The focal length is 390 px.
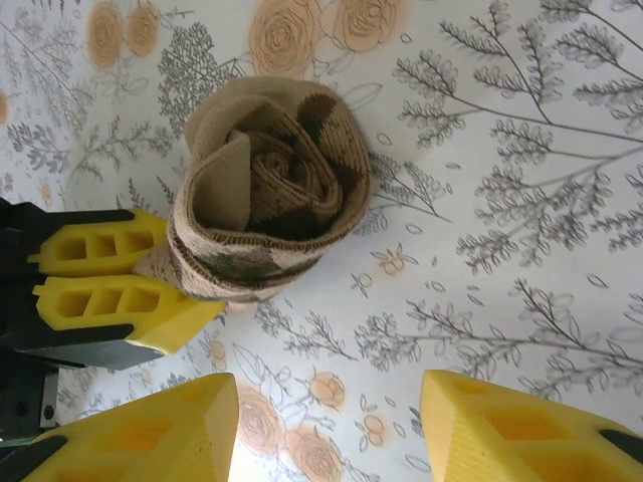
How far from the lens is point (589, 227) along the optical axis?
0.120m

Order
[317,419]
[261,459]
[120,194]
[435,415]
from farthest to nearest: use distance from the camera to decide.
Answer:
1. [120,194]
2. [261,459]
3. [317,419]
4. [435,415]

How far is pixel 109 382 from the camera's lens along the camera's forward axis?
11.57 inches

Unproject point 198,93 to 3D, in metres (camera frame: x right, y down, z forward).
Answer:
(-0.067, -0.078, 0.206)

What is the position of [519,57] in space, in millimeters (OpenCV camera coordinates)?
(63, -59, 125)

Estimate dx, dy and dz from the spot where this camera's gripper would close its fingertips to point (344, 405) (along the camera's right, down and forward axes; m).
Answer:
(0.008, 0.039, 0.085)

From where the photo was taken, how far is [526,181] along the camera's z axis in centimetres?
12.8

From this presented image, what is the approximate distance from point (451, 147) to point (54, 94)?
29.8cm

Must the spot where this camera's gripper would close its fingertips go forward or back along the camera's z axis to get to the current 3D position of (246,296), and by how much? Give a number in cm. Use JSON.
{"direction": "forward", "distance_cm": 3.9}

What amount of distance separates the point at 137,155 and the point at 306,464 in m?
0.202

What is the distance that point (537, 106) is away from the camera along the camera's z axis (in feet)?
0.406

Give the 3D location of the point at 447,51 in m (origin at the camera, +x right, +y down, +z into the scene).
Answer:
(0.043, -0.066, 0.137)

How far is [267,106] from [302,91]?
0.025m

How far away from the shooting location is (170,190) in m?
0.228

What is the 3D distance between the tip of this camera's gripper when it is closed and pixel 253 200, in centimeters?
6.8

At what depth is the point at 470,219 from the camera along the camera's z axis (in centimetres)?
13.9

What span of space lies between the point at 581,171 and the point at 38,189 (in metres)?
0.374

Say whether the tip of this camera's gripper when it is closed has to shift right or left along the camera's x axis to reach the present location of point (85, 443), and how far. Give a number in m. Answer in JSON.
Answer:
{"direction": "left", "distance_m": 0.039}

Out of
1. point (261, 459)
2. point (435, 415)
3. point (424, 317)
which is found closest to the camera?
point (435, 415)

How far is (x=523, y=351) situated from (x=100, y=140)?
0.902 feet

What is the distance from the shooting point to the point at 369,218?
6.32 inches

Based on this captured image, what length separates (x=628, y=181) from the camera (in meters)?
0.114

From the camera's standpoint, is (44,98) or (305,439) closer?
(305,439)

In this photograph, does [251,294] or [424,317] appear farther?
[424,317]

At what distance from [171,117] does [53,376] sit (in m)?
0.142

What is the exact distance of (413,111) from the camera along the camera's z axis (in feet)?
0.478

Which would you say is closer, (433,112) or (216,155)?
(216,155)
